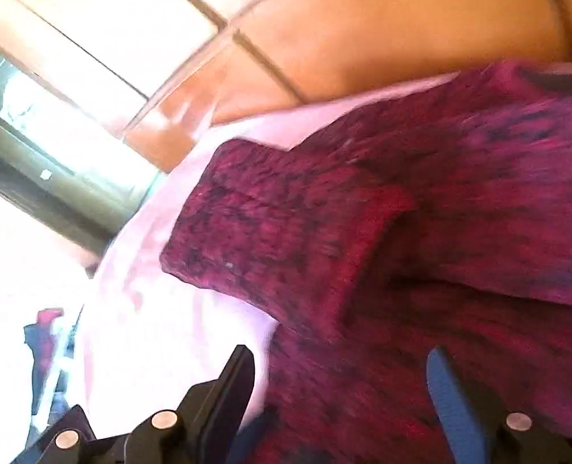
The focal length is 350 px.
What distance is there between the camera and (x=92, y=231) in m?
3.275

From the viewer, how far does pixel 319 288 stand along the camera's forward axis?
186 millimetres

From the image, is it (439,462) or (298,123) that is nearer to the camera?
(439,462)

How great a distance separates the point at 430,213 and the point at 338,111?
0.252m

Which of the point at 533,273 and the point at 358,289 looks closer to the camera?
the point at 533,273

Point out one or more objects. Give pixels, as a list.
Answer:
- bright window [34, 129]
- garment [566, 284]
- folded sleeve [291, 244]

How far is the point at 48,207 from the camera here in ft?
9.806

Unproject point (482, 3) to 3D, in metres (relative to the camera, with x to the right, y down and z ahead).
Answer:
(0.165, -0.215, 0.235)

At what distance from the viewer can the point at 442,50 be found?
310 mm

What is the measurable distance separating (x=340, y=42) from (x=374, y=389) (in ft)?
1.214

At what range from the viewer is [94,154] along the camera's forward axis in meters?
3.157

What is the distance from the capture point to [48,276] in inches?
82.73

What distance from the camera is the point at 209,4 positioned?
15.29 inches

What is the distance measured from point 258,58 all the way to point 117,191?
11.281 feet

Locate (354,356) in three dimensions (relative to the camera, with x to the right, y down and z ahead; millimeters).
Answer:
(36, 67, 180)

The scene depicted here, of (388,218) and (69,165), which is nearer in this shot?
(388,218)

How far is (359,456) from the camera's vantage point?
144 mm

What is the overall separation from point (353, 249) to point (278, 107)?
0.430 m
